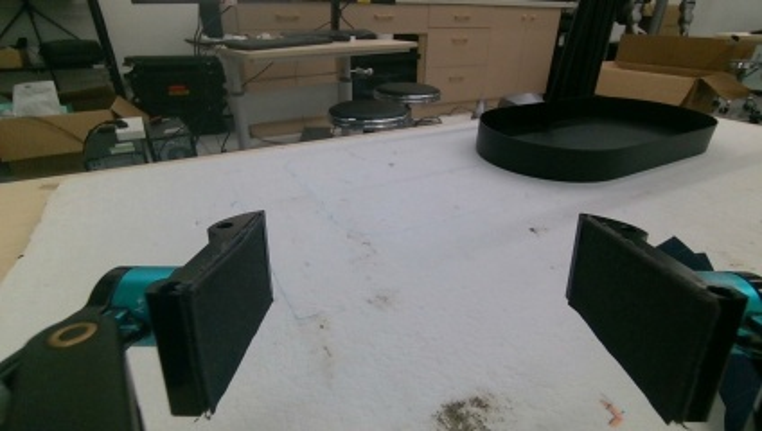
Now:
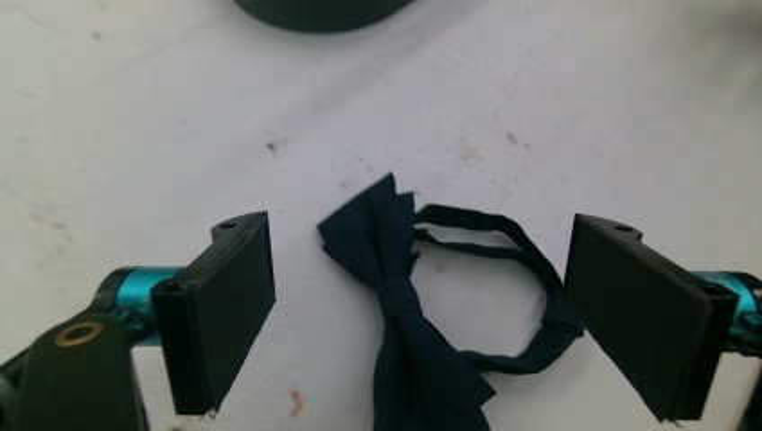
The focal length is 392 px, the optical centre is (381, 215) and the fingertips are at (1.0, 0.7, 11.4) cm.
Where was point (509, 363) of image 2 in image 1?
out of view
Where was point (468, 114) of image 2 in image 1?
[719, 238]
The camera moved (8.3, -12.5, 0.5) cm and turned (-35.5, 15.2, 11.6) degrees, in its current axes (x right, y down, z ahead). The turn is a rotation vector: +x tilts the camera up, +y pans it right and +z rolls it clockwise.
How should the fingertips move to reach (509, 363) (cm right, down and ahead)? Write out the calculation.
Same point in image 1: out of view, so can't triangulate
Depth: about 17.5 cm
Right of the camera = (x - centre x) * depth / focal length = (509 - 381) * 17.5 / 392 = 5.7 cm
Down from the camera = (y - centre y) * depth / focal length = (363 - 215) * 17.5 / 392 = 6.6 cm
Offset = (right, down, depth) - fingertips = (5.7, 6.6, 17.5) - (1.0, 0.7, 11.4) = (4.7, 5.9, 6.1) cm
Between the fingers? no
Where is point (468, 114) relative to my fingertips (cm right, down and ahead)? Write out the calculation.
Same point in image 1: (719, 238)
Lens distortion: small
With the camera's turn undone = (719, 238) rotated by (35.5, -15.2, -11.6) degrees = (589, -77)
Shift in y = -77 - 114 = -191 px
Pixels from centre = -77 - 215 = -292 px
Depth = (focal length * move down - pixels from centre * move ahead) / shift = (392 * (-12.5) - (-292) * 0.5) / (-191) = (-4900 - (-146)) / (-191) = -4754 / (-191) = 24.9 cm
Right of the camera = (x - centre x) * depth / focal length = (468 - 381) * 24.9 / 392 = 5.5 cm
Down from the camera = (y - centre y) * depth / focal length = (114 - 215) * 24.9 / 392 = -6.4 cm
Offset = (right, down, depth) - fingertips = (5.5, -6.4, 24.9) - (1.0, 0.7, 11.4) = (4.5, -7.1, 13.5) cm
Between the fingers? no
